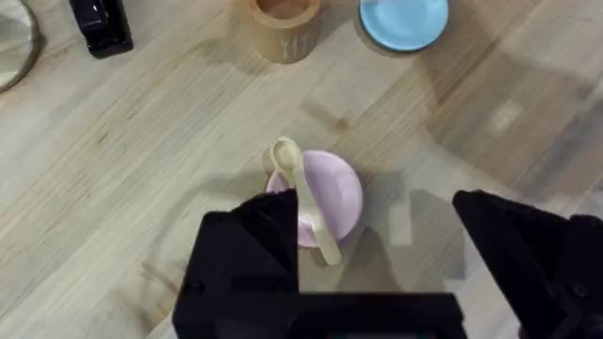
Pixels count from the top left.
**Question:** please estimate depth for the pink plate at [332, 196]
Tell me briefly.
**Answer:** I'd say 28.9 cm.

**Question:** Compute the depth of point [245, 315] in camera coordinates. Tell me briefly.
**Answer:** Roughly 10.5 cm from the viewpoint.

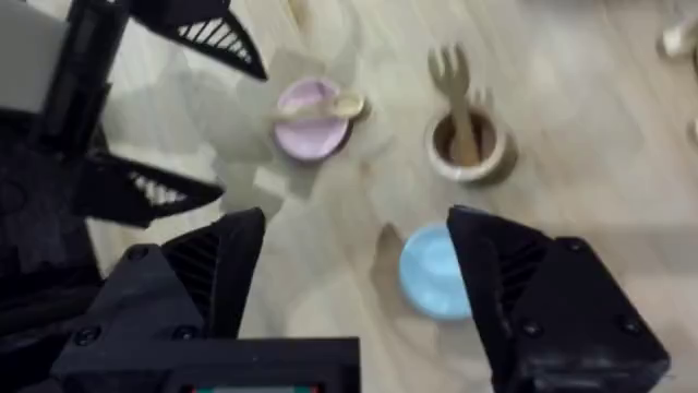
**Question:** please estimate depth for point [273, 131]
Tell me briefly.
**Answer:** I'd say 40.5 cm.

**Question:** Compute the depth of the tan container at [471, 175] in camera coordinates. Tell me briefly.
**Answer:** Roughly 28.3 cm from the viewpoint.

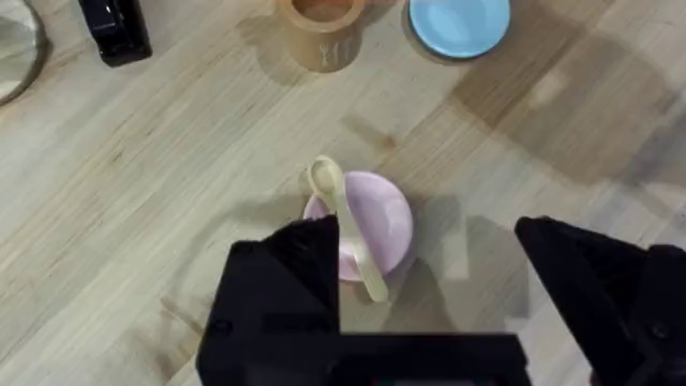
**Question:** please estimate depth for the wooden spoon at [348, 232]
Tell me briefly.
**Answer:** I'd say 27.4 cm.

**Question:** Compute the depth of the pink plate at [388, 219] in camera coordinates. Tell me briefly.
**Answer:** Roughly 28.9 cm from the viewpoint.

